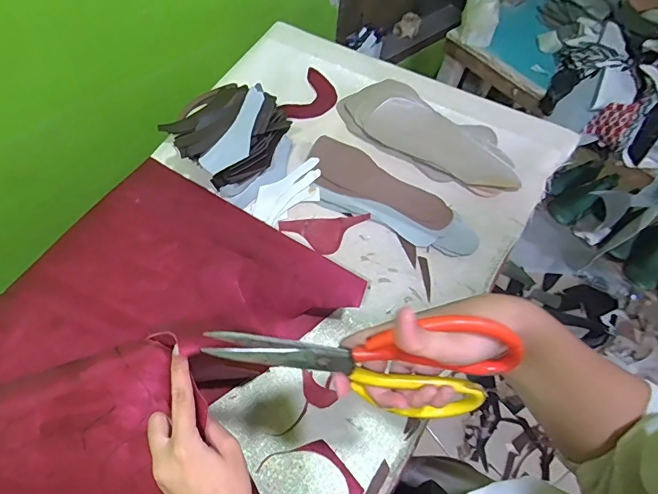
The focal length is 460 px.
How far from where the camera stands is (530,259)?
1.597 meters

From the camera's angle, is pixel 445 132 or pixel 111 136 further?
pixel 111 136

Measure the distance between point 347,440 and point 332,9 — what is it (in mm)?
1143

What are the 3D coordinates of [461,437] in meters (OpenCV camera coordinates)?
(0.352, 0.522, 1.288)

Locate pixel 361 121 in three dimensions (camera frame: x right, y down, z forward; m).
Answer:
(0.050, -0.218, 0.828)

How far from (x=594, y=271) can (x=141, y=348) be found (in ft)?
4.970

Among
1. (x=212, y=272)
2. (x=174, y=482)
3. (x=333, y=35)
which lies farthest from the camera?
(x=333, y=35)

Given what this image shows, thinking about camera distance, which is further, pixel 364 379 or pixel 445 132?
pixel 445 132

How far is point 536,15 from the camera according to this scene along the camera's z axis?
113.0 centimetres

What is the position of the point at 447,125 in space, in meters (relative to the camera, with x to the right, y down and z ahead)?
(0.192, -0.203, 0.820)

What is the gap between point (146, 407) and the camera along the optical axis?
1.307 ft

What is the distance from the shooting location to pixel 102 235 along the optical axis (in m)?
0.702

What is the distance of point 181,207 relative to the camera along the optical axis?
71.2 cm

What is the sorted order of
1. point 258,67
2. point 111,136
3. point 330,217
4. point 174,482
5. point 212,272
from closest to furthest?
point 174,482 < point 212,272 < point 330,217 < point 258,67 < point 111,136

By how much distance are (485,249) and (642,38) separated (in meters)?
0.649

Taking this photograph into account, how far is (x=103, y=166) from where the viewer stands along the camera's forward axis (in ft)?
3.568

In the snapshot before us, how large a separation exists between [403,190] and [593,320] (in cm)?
101.5

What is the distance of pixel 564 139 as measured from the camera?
0.841m

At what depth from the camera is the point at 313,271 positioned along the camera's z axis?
2.070 feet

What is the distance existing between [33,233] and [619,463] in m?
1.281

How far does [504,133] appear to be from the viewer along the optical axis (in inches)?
33.08

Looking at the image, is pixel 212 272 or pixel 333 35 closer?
pixel 212 272

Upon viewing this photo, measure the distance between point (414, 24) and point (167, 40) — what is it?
0.925m
